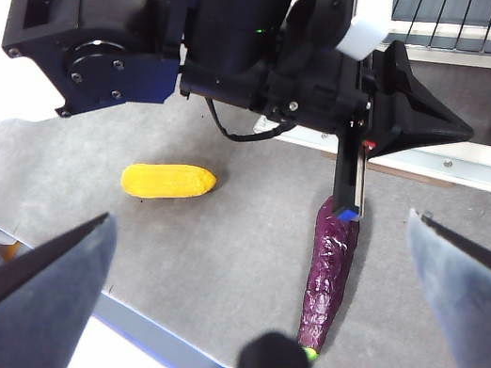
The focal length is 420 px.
(1) What's the approach distance from the fingertips to the dark purple eggplant at (331,276) in millimeters? Don't use digits.
Solution: two hundred one millimetres
(2) Which way in the onboard image, up or down, gets the tool pointing at the dark purple eggplant at (331,276)?
Solution: down
(3) Along the direction of approach, how far does the yellow-orange corn cob at (168,181) lie ahead of the tips in millimeters? Don't use digits.
Solution: three hundred forty-three millimetres
